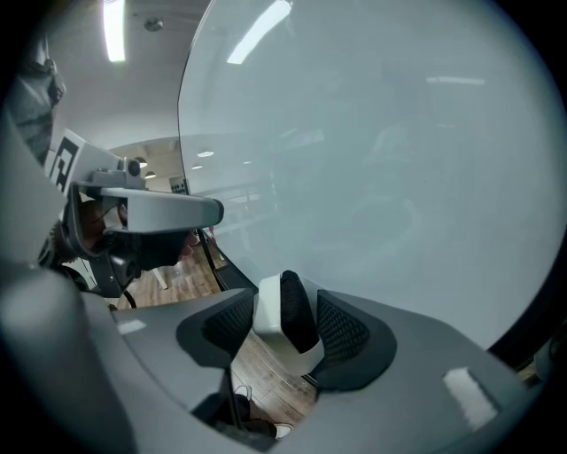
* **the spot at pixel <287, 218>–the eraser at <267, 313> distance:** 0.086 m
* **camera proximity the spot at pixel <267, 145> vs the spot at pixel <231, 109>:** the spot at pixel <267, 145>
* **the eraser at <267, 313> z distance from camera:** 0.085 m
